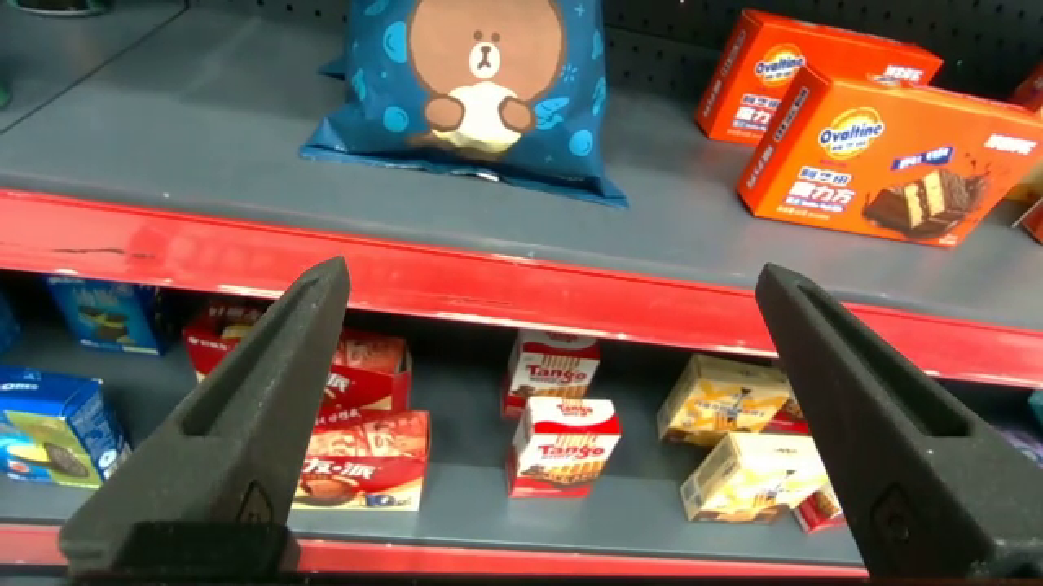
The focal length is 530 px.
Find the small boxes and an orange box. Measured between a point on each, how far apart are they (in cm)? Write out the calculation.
Small boxes: at (561, 440), depth ≈ 56.0 cm
Orange box: at (888, 139), depth ≈ 35.3 cm
Offset across the image ≈ 33.2 cm
Depth offset = 56.0 − 35.3 = 20.7 cm
Straight-line distance = √(offset across the image² + depth offset²) = √(33.2² + 20.7²) = 39.1 cm
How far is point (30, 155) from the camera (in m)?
0.28
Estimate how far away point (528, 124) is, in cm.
32.4
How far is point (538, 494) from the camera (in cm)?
62.6
